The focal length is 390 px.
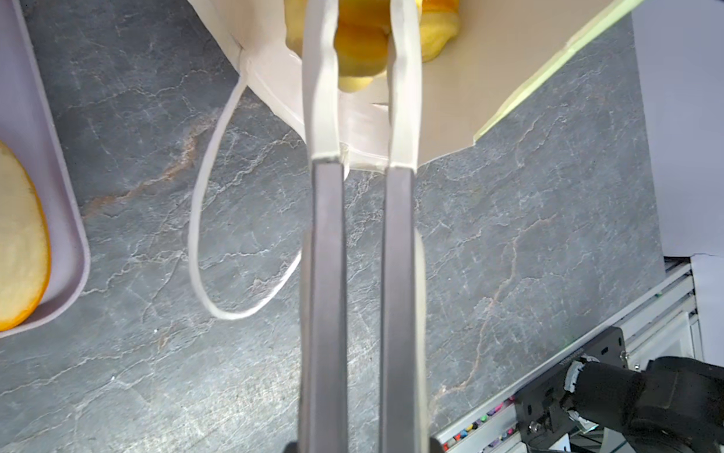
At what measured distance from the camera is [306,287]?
8.1 centimetres

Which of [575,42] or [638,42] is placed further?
[638,42]

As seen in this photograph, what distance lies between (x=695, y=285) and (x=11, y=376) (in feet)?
2.696

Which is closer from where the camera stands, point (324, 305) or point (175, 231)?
point (324, 305)

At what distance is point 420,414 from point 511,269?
0.373m

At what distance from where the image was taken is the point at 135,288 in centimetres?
24.3

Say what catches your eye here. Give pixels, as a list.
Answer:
- ridged loaf (363, 18)
- cord handle (195, 228)

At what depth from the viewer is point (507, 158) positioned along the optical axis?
1.365 ft

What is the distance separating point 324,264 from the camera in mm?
81

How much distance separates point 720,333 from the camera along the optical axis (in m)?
0.613

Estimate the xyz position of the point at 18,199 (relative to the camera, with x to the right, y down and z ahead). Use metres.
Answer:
(-0.177, -0.013, 0.200)

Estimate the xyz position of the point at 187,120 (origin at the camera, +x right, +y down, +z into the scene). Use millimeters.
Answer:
(-116, -66, 262)

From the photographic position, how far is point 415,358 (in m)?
0.072

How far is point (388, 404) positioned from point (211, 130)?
0.245 metres

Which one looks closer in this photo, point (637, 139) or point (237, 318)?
point (237, 318)

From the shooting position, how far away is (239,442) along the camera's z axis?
269mm

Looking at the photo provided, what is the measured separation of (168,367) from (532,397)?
0.358 meters

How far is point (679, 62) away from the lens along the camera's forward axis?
53.6cm
